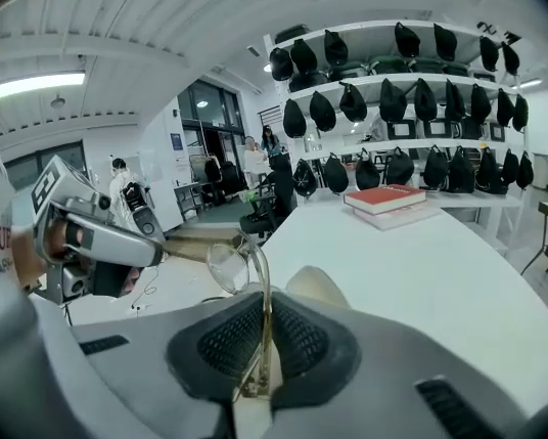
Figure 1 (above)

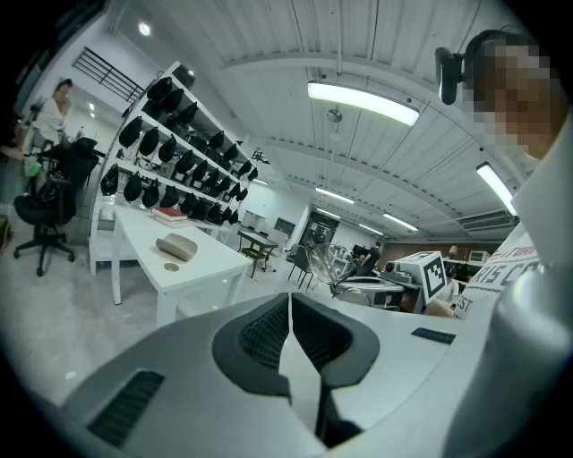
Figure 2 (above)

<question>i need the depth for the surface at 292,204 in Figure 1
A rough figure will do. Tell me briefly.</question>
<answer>Roughly 1.6 m from the viewpoint.</answer>
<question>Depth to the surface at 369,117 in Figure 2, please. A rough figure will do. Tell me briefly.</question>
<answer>Looks like 1.4 m.</answer>
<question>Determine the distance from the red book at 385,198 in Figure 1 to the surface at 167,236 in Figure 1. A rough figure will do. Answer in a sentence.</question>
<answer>I get 3.1 m.</answer>
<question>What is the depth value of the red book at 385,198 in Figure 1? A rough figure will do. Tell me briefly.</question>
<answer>Close to 0.4 m.</answer>
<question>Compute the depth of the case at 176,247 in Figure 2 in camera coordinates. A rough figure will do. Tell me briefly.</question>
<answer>0.4 m from the camera.</answer>
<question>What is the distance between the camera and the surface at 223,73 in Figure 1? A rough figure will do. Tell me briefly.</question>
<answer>Somewhere near 3.8 m.</answer>
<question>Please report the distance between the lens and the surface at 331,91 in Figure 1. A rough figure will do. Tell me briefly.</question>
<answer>Depth: 0.8 m.</answer>
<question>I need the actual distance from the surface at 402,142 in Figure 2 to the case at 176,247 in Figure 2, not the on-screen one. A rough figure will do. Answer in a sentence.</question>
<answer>I get 2.7 m.</answer>
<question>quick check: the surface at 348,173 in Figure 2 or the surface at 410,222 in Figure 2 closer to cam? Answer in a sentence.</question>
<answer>The surface at 348,173 in Figure 2 is closer.</answer>
